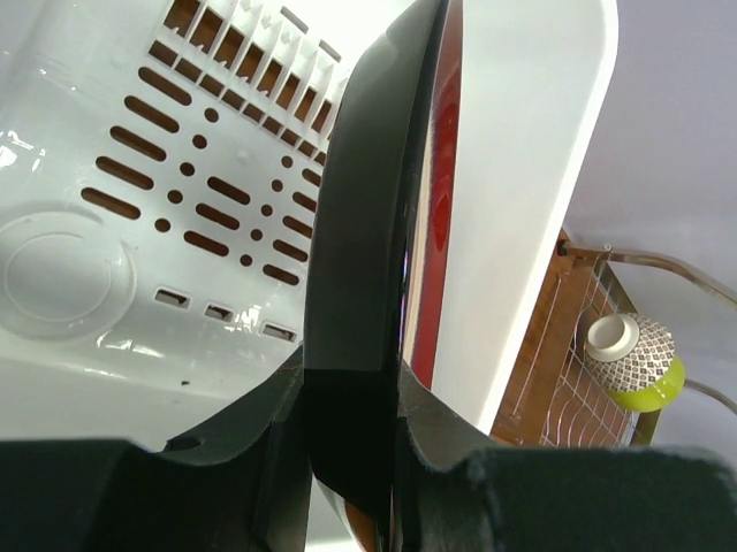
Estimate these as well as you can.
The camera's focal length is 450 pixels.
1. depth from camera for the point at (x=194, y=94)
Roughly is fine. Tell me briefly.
The point at (x=194, y=94) has a depth from the camera of 262 millimeters.
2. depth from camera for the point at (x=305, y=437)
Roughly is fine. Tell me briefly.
The point at (x=305, y=437) has a depth from the camera of 106 millimeters.
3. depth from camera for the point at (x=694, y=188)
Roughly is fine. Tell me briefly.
The point at (x=694, y=188) has a depth from the camera of 442 millimeters.
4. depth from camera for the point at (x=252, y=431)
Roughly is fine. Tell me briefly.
The point at (x=252, y=431) has a depth from the camera of 79 millimeters.
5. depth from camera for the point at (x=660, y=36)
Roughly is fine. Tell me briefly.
The point at (x=660, y=36) has a depth from the camera of 329 millimeters.
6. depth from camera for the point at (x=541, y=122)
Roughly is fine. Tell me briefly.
The point at (x=541, y=122) has a depth from the camera of 288 millimeters.
